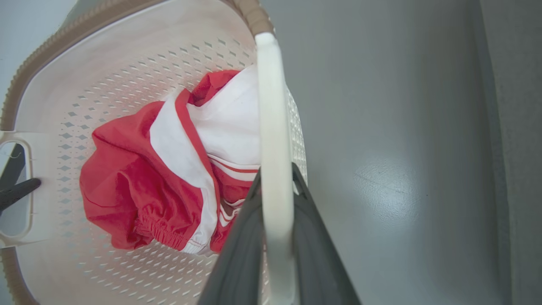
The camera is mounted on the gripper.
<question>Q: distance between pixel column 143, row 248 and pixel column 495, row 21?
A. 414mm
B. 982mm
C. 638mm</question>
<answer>A.</answer>
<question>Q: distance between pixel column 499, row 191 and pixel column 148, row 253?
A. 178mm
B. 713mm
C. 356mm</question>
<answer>C.</answer>
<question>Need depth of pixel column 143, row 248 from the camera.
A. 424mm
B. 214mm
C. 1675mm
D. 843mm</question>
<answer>B.</answer>
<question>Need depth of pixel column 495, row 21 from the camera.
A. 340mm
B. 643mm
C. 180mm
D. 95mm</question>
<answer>C.</answer>
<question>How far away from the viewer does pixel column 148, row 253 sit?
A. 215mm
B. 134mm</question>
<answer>A.</answer>
